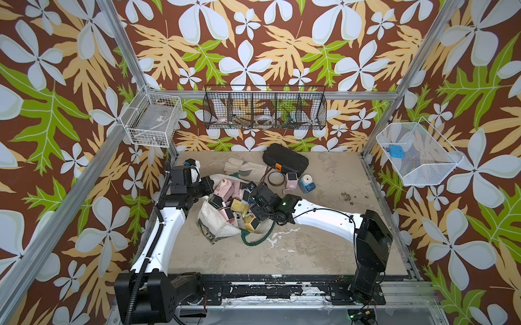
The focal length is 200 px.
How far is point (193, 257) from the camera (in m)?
0.847
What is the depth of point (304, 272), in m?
0.815
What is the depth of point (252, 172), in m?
1.136
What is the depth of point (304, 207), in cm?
56.9
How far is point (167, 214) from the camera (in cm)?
52.9
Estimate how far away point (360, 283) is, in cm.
62.0
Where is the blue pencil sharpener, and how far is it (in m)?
(307, 184), 1.007 m
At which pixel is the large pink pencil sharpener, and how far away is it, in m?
(224, 189), 0.845 m
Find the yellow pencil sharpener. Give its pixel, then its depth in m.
(236, 205), 0.876 m
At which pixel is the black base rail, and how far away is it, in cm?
(282, 289), 77.5 cm
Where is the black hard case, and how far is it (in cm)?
(295, 163), 109.5 cm
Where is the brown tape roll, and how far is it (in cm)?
(276, 178), 109.2 cm
